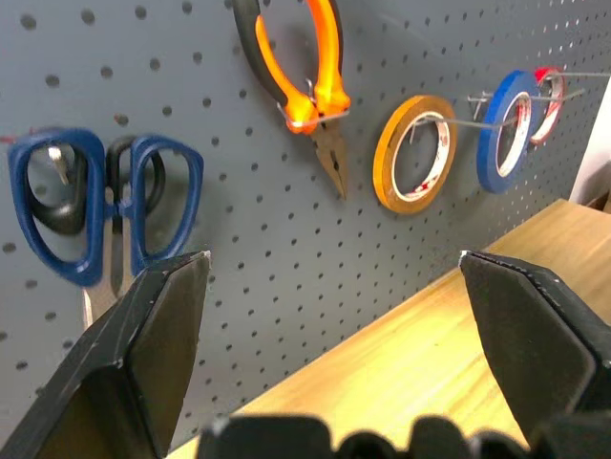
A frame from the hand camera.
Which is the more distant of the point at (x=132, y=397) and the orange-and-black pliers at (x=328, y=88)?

orange-and-black pliers at (x=328, y=88)

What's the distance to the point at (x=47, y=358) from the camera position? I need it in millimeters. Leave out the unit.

229

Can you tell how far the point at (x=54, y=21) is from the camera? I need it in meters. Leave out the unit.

0.165

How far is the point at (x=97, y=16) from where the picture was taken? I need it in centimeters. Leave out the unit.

17.2

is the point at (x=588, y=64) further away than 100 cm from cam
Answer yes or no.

no

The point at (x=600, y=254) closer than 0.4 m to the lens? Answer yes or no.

no

